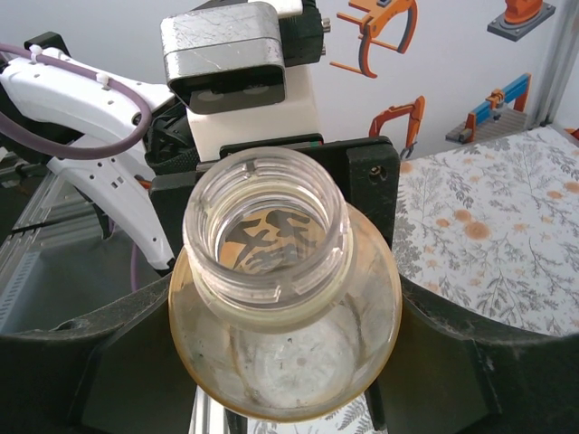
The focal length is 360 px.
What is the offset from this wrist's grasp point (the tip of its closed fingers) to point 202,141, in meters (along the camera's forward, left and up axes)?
(0.016, 0.040, 0.054)

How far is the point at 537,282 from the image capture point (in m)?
0.521

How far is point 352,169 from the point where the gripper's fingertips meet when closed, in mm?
48

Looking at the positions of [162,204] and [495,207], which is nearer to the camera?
[162,204]

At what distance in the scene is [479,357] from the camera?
5.6cm

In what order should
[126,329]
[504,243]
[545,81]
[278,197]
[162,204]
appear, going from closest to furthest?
[126,329] → [278,197] → [162,204] → [504,243] → [545,81]

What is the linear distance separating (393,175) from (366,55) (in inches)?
23.94

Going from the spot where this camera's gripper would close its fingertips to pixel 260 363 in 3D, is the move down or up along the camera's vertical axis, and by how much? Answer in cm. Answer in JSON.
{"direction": "down", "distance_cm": 2.0}

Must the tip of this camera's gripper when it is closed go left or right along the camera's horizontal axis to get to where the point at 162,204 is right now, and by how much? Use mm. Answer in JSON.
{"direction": "left", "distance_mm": 53}

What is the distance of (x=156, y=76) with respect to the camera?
660mm

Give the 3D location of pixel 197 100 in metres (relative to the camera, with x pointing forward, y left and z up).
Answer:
(0.140, 0.037, 0.045)

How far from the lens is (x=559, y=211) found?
1.975 feet

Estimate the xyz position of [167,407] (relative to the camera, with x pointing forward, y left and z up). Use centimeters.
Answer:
(9.5, 3.3, -5.2)

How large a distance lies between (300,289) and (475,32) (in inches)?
30.70

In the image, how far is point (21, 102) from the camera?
33.9 cm

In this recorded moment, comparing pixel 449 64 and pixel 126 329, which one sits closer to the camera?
pixel 126 329

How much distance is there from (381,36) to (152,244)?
1.786 feet

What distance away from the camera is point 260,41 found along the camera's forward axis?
11.9 centimetres

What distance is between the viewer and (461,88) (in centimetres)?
75.2

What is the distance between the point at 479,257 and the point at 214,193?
1.908ft

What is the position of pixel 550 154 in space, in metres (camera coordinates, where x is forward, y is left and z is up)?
(0.703, -0.517, 0.123)

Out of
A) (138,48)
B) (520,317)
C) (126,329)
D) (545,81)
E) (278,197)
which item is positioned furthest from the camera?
(545,81)

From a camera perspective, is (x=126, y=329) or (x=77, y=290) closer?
(x=126, y=329)

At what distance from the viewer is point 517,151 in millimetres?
728

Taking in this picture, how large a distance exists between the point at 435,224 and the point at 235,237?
0.602 metres

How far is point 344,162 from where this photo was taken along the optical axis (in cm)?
15.6

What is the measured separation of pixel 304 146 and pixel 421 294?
0.283 ft
